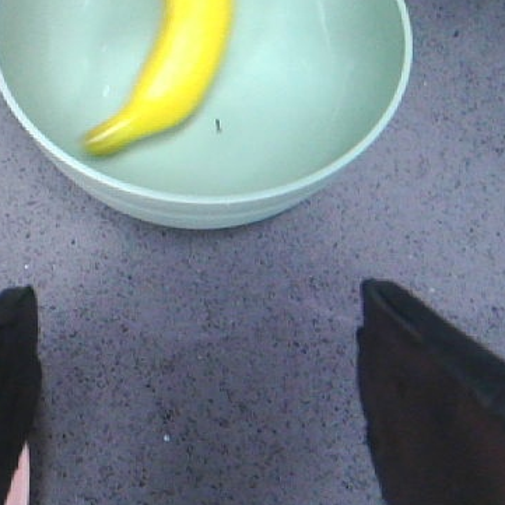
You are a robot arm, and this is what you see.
The vertical component of the banana located at (x=183, y=2)'s offset from the gripper axis, in the wrist image, is 2.9 centimetres up.
The side offset from the fingertips to the banana located at (x=183, y=2) works out to 0.3 centimetres left.
The banana located at (x=183, y=2) lies ahead of the gripper tips, along the gripper axis, by 25.7 centimetres.
